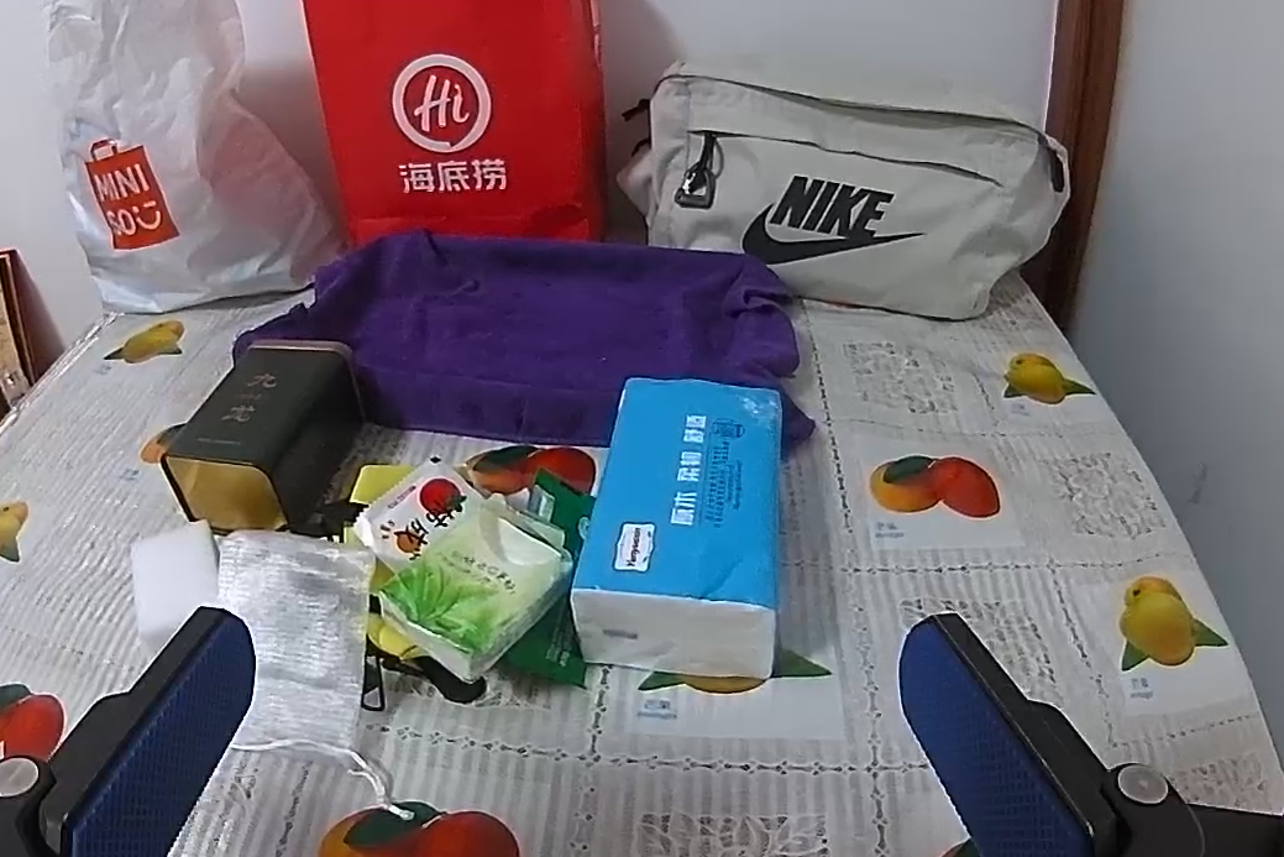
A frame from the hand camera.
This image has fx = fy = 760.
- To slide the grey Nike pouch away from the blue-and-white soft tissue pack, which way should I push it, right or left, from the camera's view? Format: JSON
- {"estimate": "right"}
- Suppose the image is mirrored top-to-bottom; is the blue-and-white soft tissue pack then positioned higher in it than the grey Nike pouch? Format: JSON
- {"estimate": "yes"}
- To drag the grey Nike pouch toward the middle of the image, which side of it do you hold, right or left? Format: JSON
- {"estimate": "left"}
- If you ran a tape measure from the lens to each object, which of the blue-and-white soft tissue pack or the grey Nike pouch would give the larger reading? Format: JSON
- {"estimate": "the grey Nike pouch"}
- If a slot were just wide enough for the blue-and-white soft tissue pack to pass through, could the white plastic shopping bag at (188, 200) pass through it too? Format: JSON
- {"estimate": "no"}
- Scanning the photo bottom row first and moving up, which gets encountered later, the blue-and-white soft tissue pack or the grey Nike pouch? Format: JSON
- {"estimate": "the grey Nike pouch"}
